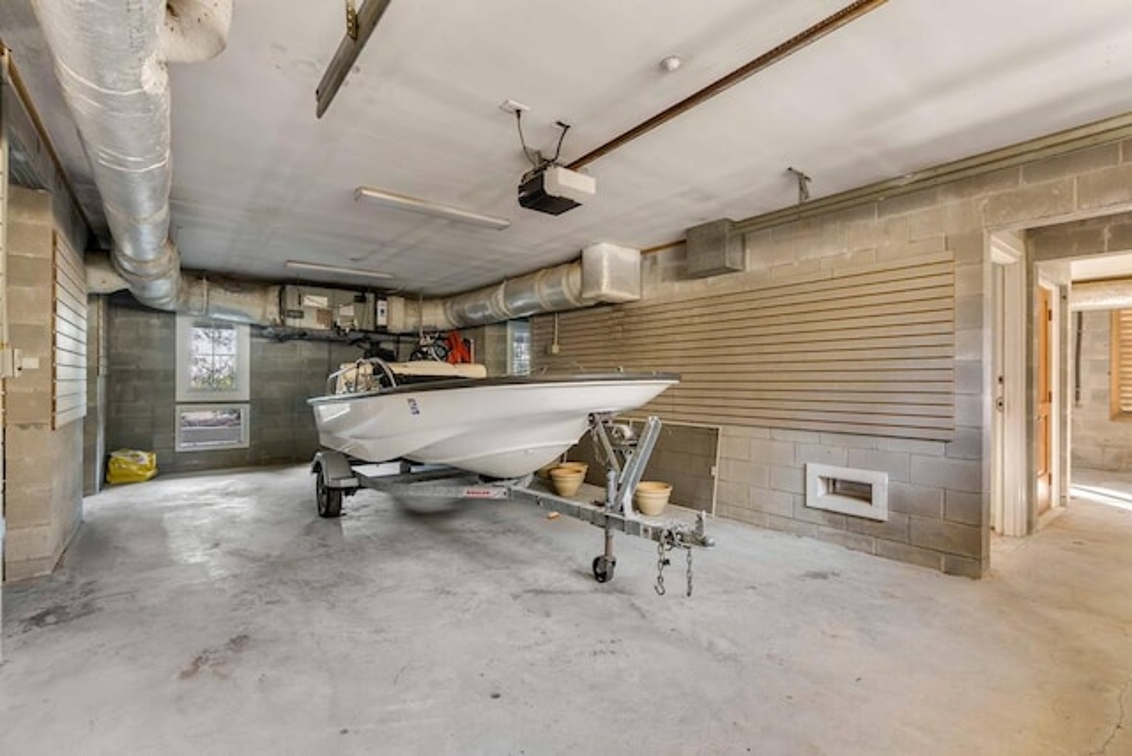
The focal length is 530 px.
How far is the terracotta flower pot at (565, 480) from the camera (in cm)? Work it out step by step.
Opposite edges: (549, 475), (585, 475)
Real size ≈ 35.9 cm
Size in the image = 585 − 549 = 36 px
Distance = focal length × real size ÷ size in the image = 530 × 35.9 ÷ 36 = 528.5 cm
